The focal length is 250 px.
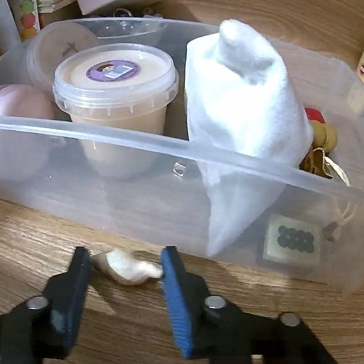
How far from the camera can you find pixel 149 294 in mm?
116

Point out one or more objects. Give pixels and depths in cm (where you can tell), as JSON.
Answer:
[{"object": "white cloth", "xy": [246, 113], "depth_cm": 8.6}, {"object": "lidded tub", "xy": [115, 92], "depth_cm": 11.3}, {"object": "pink round case", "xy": [9, 134], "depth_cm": 8.2}, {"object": "clear plastic bin", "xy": [62, 189]}]

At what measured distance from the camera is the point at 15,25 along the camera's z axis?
0.176m

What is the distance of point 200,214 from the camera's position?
10.0cm

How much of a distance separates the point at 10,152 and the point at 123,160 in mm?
56

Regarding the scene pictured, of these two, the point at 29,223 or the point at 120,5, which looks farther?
the point at 120,5

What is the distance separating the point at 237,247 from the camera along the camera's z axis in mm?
116

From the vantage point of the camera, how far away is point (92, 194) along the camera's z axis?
106 millimetres

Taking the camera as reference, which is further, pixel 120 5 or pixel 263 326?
pixel 120 5

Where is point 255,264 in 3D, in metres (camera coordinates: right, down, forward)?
(0.040, 0.043, 0.127)

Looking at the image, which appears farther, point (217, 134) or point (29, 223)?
point (29, 223)

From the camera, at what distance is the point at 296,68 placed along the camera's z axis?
18.6cm

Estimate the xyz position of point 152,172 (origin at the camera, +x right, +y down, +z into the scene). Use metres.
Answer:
(-0.010, -0.003, 0.085)

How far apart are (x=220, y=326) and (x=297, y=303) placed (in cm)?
7.7

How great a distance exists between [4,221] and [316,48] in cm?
38.5

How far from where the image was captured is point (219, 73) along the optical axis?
91mm

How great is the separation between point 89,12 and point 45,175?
0.680 ft

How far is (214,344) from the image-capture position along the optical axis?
6.3 cm
